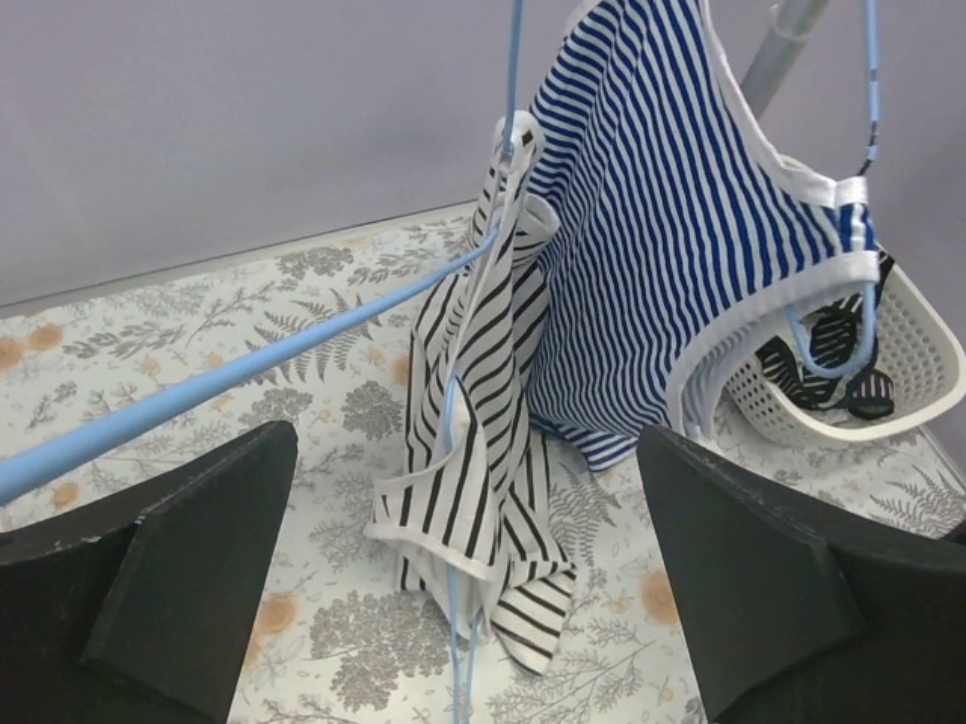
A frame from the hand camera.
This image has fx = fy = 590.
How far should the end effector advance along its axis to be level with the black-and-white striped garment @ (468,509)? 0.089 meters.
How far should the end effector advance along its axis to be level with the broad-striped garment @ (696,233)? 0.179 meters.
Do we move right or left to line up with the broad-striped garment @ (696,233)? Looks like right.
